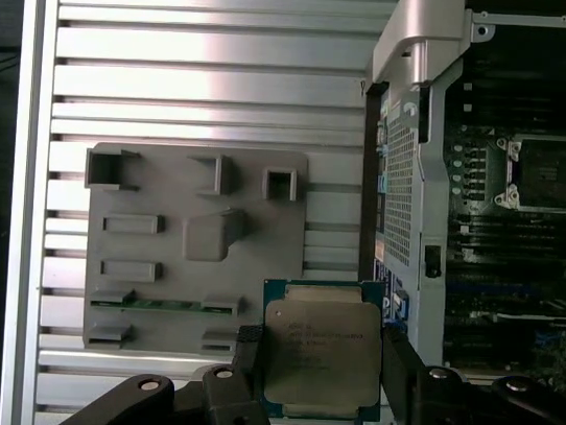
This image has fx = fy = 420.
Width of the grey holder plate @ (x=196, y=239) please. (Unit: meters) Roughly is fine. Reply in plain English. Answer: Edge to edge, the grey holder plate @ (x=196, y=239) spans 0.22 m.
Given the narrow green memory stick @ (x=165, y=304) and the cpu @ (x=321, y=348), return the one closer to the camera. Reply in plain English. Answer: In this photo, of the narrow green memory stick @ (x=165, y=304) and the cpu @ (x=321, y=348), the one closer to the camera is the cpu.
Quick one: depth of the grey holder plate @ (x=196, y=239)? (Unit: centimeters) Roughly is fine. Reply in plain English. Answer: The grey holder plate @ (x=196, y=239) is at a depth of 28 cm.
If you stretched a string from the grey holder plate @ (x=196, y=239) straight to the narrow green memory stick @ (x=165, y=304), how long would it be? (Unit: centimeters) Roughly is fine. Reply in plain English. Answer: The estimated distance from the narrow green memory stick @ (x=165, y=304) to the grey holder plate @ (x=196, y=239) is 17 cm.
